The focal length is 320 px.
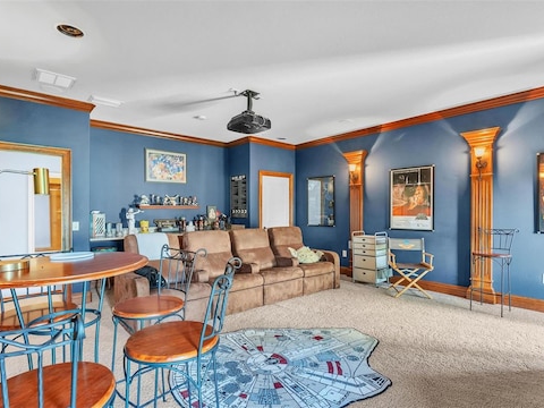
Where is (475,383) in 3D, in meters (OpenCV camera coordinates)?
(1.44, 1.28, 2.31)

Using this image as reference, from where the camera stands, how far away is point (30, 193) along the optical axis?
12.4ft

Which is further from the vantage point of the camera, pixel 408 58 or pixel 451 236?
pixel 451 236

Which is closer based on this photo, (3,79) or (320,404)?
(320,404)

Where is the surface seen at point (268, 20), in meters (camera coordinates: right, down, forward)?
(-0.03, -1.37, 2.39)

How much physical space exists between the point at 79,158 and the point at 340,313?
12.8 ft

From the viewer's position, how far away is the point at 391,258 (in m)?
4.91

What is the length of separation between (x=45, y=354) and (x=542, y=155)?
5575 millimetres

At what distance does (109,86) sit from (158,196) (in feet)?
8.40

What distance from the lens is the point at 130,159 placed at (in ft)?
18.1

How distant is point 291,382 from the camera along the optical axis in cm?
231

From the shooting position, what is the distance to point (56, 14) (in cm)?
226

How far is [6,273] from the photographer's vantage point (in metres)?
1.36

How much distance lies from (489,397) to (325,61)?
2.93m

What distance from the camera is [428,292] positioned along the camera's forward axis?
4.72 metres

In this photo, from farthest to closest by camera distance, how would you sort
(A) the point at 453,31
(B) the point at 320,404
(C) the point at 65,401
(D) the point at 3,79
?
(D) the point at 3,79
(A) the point at 453,31
(B) the point at 320,404
(C) the point at 65,401

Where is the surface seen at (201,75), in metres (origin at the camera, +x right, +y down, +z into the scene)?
(-0.74, -1.34, 3.31)

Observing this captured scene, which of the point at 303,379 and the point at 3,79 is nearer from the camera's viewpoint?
the point at 303,379

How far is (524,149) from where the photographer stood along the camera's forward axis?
401 cm

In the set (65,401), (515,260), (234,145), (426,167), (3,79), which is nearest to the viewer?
(65,401)

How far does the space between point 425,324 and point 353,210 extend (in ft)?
8.88

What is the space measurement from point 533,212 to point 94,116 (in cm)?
609

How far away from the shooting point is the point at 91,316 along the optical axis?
149 inches
